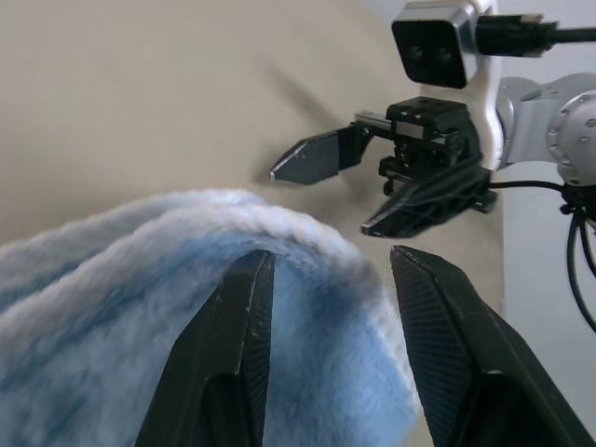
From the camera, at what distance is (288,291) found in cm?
11.2

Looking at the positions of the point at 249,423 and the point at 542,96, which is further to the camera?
the point at 542,96

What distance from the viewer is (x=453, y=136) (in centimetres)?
19.1

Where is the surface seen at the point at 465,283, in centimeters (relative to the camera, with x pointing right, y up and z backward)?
(3.5, -1.2, -7.6)

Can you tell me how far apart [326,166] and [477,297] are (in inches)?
6.60

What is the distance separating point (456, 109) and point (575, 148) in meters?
0.108

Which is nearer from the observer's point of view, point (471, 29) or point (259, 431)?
point (259, 431)

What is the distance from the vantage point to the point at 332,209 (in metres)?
0.267

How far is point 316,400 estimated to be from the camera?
0.335ft

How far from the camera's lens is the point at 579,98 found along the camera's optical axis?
0.231 meters

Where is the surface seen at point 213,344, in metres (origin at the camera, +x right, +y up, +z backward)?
(-0.015, -0.021, -0.064)

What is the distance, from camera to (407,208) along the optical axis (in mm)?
146

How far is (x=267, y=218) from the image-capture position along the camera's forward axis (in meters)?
0.093

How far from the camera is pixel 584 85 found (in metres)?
0.236

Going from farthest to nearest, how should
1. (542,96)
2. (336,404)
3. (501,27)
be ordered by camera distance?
(542,96)
(501,27)
(336,404)

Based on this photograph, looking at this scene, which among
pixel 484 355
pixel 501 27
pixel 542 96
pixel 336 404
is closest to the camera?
pixel 484 355

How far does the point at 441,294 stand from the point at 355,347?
1.55 inches

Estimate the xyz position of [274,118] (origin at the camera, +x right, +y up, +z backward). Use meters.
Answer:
(-0.019, 0.084, -0.290)

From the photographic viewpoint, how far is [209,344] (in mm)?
64

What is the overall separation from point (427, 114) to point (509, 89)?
0.321 feet

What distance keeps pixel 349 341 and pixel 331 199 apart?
175 millimetres

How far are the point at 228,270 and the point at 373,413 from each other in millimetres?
58

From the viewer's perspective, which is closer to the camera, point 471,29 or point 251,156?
point 471,29
